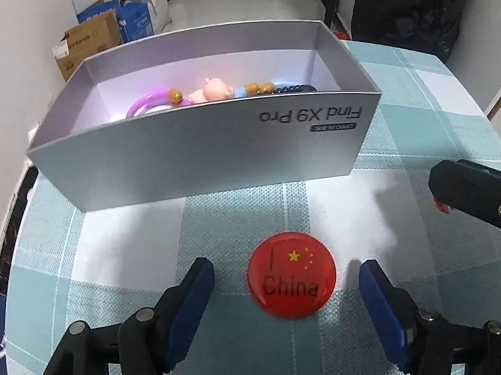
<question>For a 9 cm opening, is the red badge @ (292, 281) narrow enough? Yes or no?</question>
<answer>yes</answer>
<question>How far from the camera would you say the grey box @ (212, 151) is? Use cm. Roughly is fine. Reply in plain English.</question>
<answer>The photo places the grey box @ (212, 151) at a depth of 11 cm.</answer>
